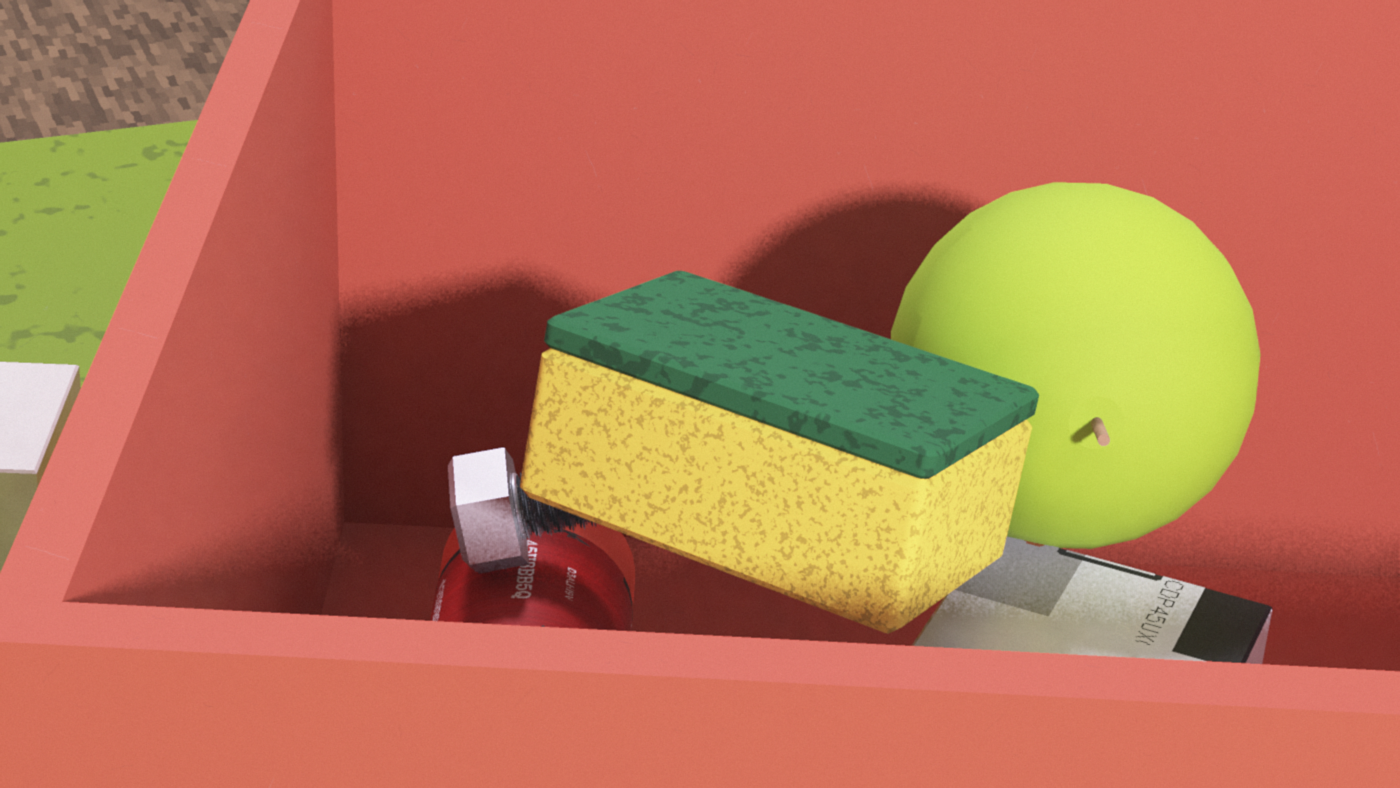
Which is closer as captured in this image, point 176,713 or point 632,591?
point 176,713

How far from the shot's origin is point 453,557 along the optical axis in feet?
2.12

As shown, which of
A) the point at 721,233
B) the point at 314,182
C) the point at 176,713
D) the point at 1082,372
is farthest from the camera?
the point at 721,233

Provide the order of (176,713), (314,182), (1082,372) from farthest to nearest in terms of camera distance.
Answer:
(314,182) > (1082,372) > (176,713)

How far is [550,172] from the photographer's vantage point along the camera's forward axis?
2.208ft

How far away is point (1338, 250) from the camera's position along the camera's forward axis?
67.8cm

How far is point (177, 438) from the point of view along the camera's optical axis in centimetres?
48.4

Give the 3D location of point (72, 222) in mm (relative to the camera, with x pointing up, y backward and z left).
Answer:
(55, -874, 200)

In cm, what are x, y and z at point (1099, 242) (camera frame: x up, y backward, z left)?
(3.1, -56.1, -8.2)

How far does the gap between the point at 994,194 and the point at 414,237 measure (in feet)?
0.47

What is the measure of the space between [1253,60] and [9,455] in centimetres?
31.1

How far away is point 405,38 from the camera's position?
65.6 centimetres

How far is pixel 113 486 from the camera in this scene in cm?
43.3

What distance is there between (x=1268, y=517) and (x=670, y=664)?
358mm

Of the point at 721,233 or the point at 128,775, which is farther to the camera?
the point at 721,233

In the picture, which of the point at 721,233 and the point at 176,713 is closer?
the point at 176,713

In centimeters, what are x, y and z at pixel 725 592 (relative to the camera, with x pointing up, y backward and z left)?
(-5.1, -70.6, -0.7)

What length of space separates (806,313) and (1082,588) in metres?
0.08

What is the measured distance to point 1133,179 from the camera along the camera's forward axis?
2.198 ft

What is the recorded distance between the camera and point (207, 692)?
1.298ft

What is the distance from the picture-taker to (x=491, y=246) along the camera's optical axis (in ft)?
2.24

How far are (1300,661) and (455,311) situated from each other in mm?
230

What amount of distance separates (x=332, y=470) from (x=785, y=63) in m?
0.15
